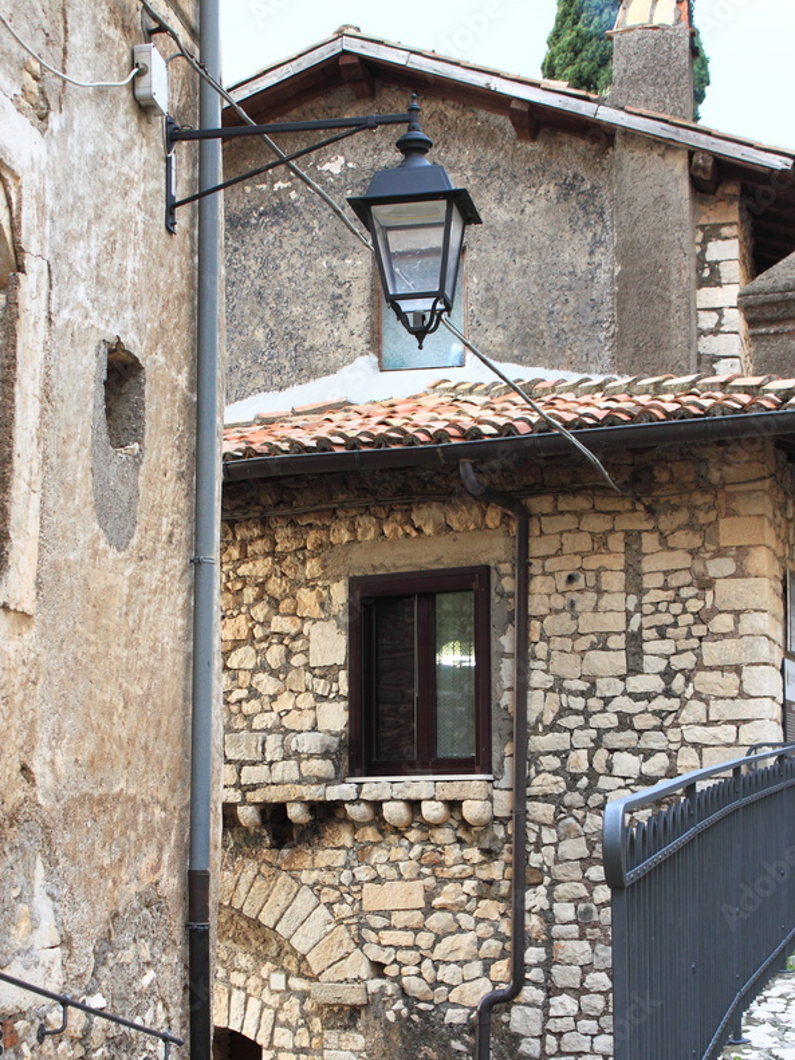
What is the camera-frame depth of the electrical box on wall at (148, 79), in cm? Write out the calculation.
Edges: (149, 43), (152, 115)
Physical size across the line of sight ≈ 25.3 cm
Size in the image = √((152 - 149)² + (115 - 43)²) = 72 px
Focal length ≈ 1390 px
Distance from the camera = focal length × physical size / size in the image = 1390 × 25.3 / 72 = 488.4 cm
